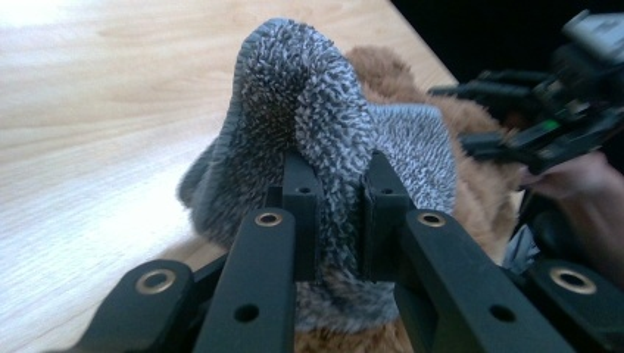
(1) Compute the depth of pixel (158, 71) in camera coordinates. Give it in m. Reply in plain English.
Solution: 0.244 m from the camera.
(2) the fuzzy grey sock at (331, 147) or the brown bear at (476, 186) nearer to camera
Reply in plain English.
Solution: the fuzzy grey sock
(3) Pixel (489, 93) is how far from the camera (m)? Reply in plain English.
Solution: Somewhere near 0.286 m.
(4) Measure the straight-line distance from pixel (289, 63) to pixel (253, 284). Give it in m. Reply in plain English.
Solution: That's roughly 0.064 m.
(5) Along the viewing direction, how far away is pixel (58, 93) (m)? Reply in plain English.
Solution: Its depth is about 0.199 m.
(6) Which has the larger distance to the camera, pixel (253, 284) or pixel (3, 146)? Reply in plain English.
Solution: Looks like pixel (3, 146).
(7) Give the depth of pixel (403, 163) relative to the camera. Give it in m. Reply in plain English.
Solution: The camera is 0.136 m from pixel (403, 163).
